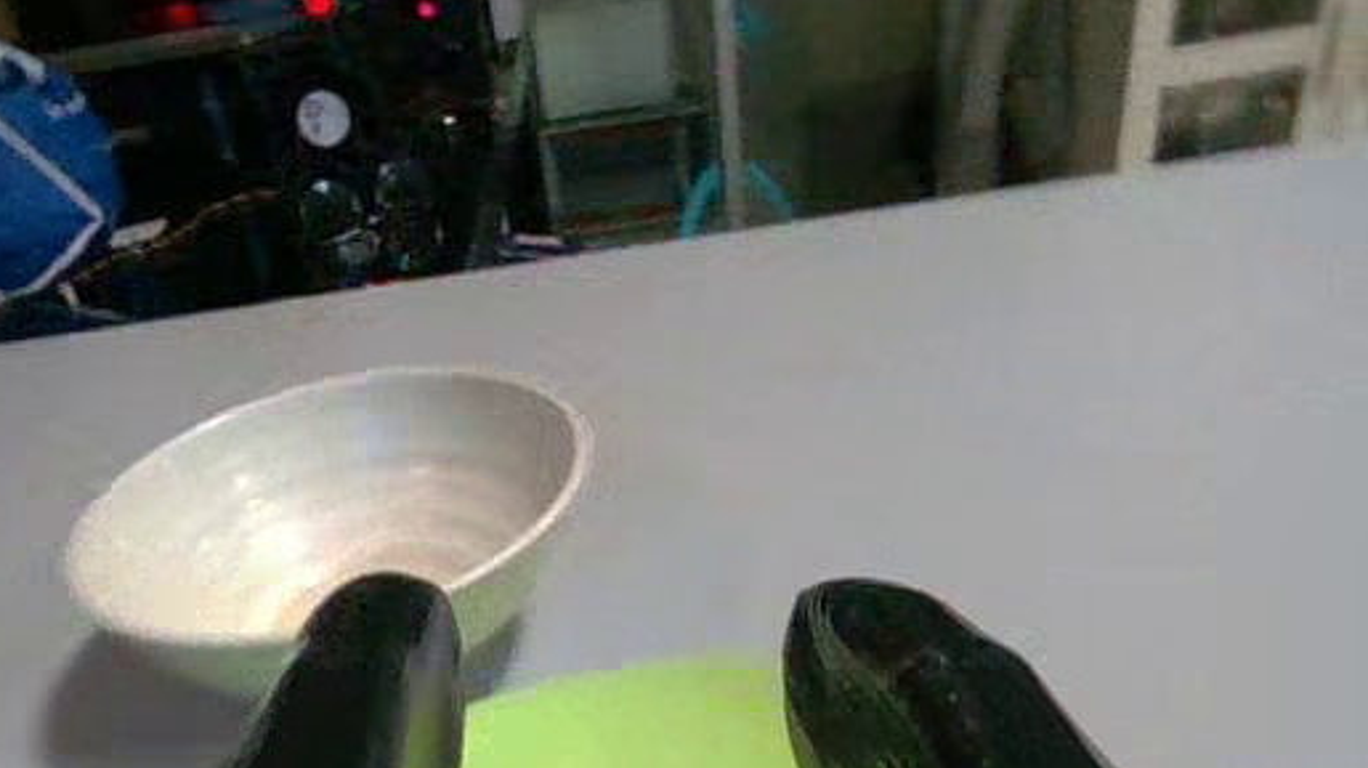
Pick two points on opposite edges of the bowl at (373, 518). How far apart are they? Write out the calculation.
Physical size ≈ 15.2 cm
Edge pixels: (71, 591), (588, 468)
Size in the image = √((588 - 71)² + (591 - 468)²) = 531 px
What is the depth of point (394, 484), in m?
0.374
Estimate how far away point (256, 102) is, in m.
0.993
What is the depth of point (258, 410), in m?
0.371
